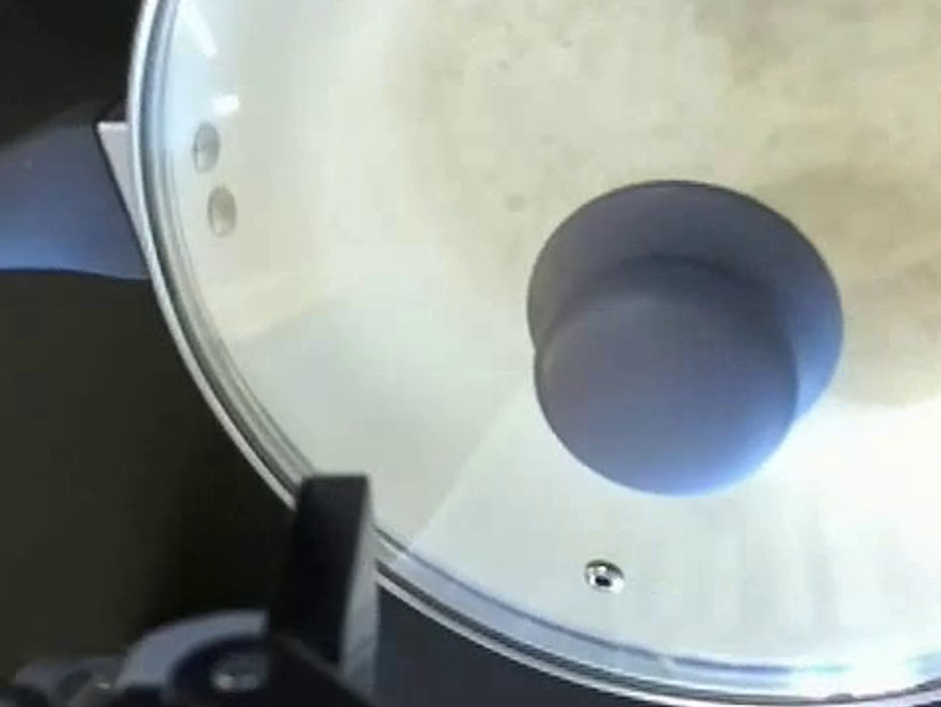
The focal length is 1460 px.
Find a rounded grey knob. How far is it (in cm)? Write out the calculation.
Pixel: (679, 336)
Opposite edges: (683, 181), (683, 495)
Span in pixels = 495 - 181 = 314 px
Real span: about 6.2 cm
Distance from the camera = focal length * real span / span in pixels = 1460 * 6.2 / 314 = 28.8 cm
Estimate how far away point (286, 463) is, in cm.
38.6
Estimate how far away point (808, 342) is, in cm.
28.9
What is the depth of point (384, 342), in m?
0.41
